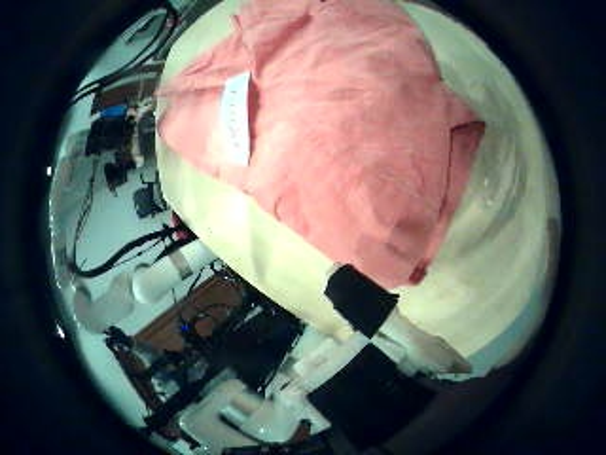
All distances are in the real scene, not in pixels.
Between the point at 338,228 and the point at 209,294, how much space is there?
5.927 feet

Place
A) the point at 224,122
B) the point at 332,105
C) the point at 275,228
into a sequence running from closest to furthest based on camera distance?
the point at 332,105 < the point at 224,122 < the point at 275,228

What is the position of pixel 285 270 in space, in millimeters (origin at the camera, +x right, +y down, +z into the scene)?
(-22, 78, 232)

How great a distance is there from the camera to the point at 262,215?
204 millimetres

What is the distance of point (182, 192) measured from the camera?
0.354 metres

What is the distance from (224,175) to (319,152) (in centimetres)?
13.8

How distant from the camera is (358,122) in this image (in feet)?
0.263

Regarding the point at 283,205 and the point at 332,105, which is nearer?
the point at 332,105

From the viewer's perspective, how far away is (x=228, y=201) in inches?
9.31

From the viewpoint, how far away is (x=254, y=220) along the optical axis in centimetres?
21.8

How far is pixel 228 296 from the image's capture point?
143.6 cm

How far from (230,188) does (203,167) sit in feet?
0.194

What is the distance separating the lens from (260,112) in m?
0.113

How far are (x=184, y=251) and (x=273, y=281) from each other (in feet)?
1.072

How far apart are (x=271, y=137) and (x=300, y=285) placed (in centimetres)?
21.6

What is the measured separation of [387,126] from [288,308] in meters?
0.342

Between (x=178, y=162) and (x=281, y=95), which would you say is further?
(x=178, y=162)

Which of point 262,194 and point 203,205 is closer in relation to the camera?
point 262,194

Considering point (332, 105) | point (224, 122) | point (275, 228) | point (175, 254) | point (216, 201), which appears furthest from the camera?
point (175, 254)

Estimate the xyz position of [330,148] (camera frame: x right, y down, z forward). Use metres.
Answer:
(0.023, -0.053, 0.093)

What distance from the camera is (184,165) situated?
0.286 meters

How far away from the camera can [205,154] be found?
18.4 cm

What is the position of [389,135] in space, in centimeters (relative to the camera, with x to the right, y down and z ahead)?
(5.9, -5.7, 7.3)
